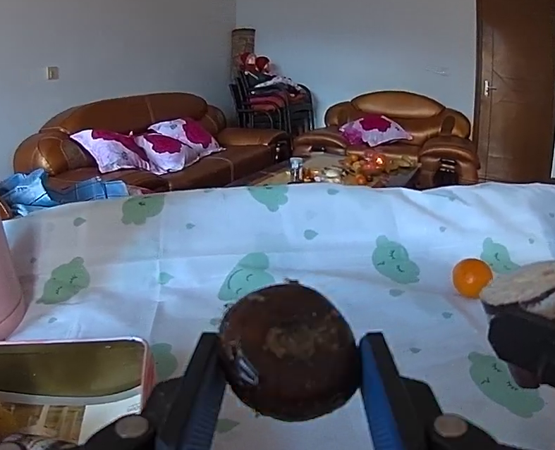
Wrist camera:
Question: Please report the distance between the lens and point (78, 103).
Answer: 2.786 m from the camera.

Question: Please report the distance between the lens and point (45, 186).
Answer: 1.270 m from the camera.

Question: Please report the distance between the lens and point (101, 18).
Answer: 2.825 m from the camera.

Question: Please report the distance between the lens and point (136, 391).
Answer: 0.235 m from the camera.

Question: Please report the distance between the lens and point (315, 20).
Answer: 4.222 m from the camera.

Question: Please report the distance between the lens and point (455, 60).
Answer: 3.817 m from the camera.

